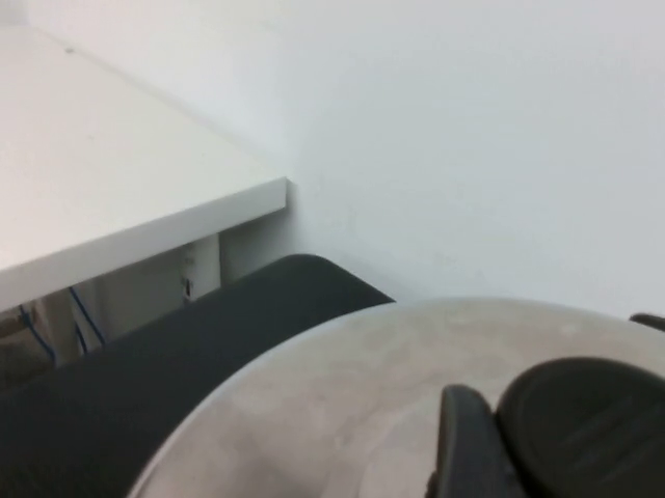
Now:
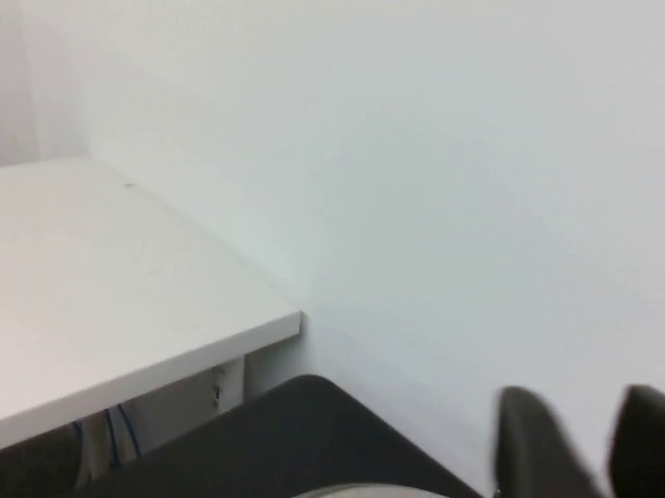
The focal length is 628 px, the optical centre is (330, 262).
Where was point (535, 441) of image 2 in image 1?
on the gripper
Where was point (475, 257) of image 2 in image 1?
[530, 41]
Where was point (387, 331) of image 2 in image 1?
[399, 181]
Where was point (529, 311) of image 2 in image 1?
[614, 109]
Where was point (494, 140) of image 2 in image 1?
out of view
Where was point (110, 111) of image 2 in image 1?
out of view
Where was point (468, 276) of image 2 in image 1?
[518, 74]
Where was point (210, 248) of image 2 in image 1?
[168, 112]
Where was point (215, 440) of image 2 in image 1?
[179, 330]
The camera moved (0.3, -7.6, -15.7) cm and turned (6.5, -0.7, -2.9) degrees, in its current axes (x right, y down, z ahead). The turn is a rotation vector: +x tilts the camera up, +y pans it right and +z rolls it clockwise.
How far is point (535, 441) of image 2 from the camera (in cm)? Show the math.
Match in image 1: it moves with the camera, so can't triangulate
Depth by eye ≈ 9.3 cm
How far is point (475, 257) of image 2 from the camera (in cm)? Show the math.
Match in image 1: (530, 41)
Lens distortion: small
Corrected for the turn = (530, 41) rotated by (-6.5, 0.7, 2.9) degrees = (541, 128)
Disparity in y = 128 - 257 = -129 px
Pixels from centre = 128 - 262 = -134 px
Depth = (focal length · move down - pixels from centre · move ahead) / disparity = (628 · (-7.6) - (-134) · (-15.7)) / (-129) = (-4772.8 - 2103.8) / (-129) = -6876.6 / (-129) = 53.3 cm
